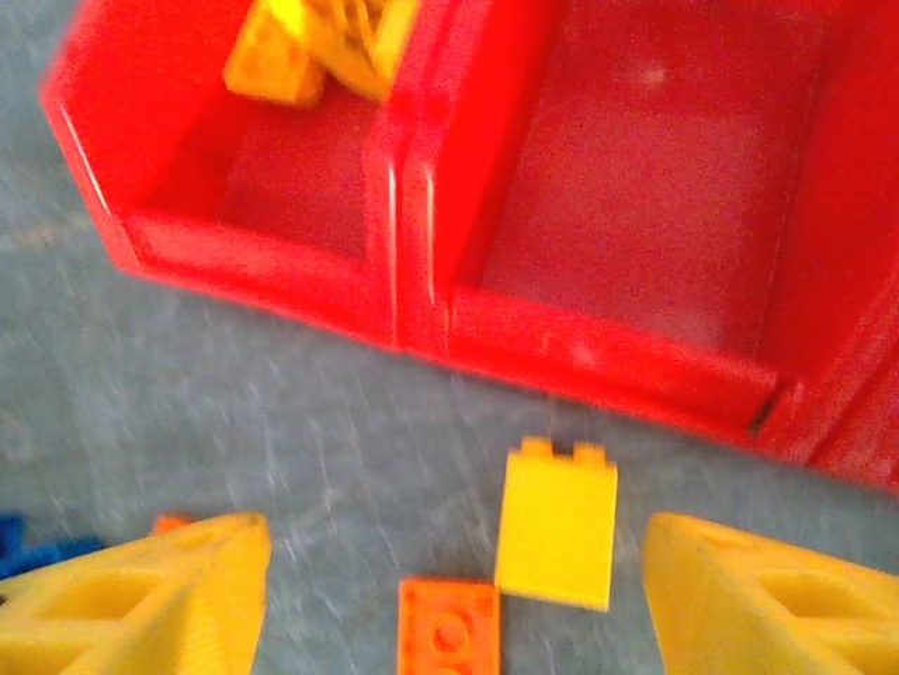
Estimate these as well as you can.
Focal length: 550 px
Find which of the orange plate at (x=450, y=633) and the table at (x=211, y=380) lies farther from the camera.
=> table
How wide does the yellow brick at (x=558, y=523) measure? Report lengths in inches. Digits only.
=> 1.3
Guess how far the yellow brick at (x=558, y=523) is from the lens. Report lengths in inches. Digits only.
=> 6.2
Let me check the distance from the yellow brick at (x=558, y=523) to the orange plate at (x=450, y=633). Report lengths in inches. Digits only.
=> 2.2
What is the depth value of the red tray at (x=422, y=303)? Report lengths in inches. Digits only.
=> 6.3
